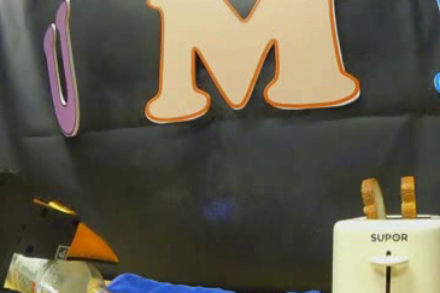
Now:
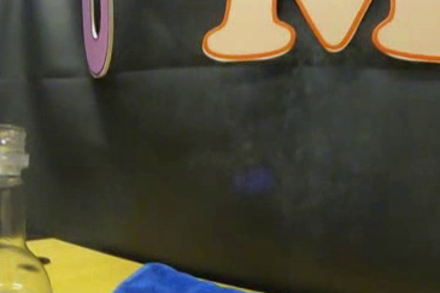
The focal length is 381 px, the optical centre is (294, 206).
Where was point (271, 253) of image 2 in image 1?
[212, 260]
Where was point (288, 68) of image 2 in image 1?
[208, 123]
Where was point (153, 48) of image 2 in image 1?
[111, 113]
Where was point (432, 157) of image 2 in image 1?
[314, 178]
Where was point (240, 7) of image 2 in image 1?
[169, 80]
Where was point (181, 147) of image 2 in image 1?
[138, 187]
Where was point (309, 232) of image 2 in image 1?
[235, 241]
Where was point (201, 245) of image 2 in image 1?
[161, 259]
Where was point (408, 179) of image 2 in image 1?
[299, 196]
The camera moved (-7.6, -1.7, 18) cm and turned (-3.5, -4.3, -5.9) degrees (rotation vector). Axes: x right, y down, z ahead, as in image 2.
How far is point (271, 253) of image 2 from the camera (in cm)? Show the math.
Same point in image 1: (212, 260)
Lens distortion: too large to triangulate
Depth ~ 51.4 cm
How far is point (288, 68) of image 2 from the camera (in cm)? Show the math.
Same point in image 1: (208, 123)
Lens distortion: too large to triangulate
Depth ~ 45.1 cm
